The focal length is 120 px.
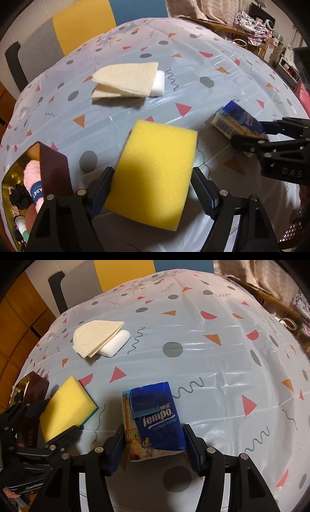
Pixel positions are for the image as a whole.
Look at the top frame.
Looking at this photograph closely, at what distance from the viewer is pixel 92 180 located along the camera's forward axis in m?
0.129

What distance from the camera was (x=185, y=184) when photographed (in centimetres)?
9.5

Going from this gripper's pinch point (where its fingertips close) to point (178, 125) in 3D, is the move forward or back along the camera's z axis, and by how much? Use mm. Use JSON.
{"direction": "forward", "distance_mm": 26}

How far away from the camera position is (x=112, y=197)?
0.092 m

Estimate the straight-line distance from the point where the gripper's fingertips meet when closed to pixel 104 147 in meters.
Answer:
0.068

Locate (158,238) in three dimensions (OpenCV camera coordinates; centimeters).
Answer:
(0.6, 11.1, 9.3)

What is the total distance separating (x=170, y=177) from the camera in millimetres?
99

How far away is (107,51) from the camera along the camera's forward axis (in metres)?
0.339

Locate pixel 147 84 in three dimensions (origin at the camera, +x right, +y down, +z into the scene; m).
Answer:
(-0.007, -0.068, 0.151)

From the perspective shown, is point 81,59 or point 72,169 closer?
point 72,169

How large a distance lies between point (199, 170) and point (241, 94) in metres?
0.191

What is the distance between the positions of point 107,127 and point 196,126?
125 millimetres

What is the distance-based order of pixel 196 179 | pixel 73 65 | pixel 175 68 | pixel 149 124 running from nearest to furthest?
1. pixel 196 179
2. pixel 149 124
3. pixel 175 68
4. pixel 73 65

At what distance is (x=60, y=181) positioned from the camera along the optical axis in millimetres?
108

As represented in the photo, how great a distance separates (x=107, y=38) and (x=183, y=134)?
0.615 meters

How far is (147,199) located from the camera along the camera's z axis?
0.297ft

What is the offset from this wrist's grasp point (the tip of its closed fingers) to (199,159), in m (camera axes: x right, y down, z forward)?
(0.057, -0.006, 0.003)

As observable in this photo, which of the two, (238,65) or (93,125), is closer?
(93,125)

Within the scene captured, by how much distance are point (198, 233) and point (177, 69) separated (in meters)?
0.272

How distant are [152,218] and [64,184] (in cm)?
11.6

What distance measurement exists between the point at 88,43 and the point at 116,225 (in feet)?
2.602

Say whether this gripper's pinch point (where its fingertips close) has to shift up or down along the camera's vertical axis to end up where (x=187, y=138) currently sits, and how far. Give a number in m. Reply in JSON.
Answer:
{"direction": "up", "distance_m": 0.032}

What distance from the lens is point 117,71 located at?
0.168 m

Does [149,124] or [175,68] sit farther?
[175,68]

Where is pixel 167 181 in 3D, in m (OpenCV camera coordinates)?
(0.013, 0.040, 0.097)

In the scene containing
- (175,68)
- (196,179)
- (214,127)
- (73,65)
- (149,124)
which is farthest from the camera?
(73,65)

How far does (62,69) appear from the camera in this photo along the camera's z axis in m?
0.298
